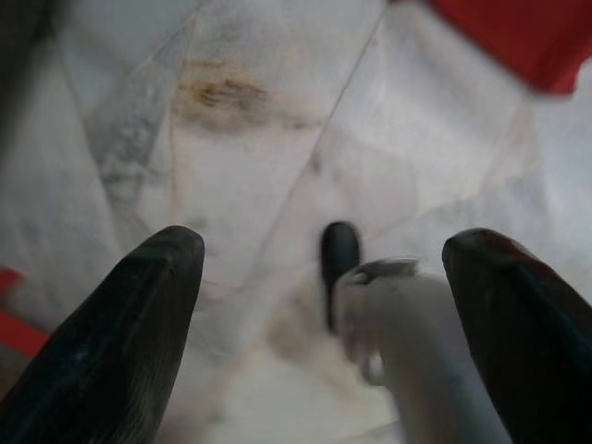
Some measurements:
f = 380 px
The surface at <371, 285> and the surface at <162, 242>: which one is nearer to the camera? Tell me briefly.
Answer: The surface at <162, 242>, by the look of it.
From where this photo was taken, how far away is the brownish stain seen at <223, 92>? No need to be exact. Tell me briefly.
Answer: It's about 25 in away.
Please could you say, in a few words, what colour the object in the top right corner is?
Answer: Red
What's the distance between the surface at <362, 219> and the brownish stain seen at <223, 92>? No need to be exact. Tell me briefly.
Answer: Just about 12 in.
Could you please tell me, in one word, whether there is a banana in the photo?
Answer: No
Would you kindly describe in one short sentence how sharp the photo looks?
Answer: The photo is blurry, with much of the scene out of focus.
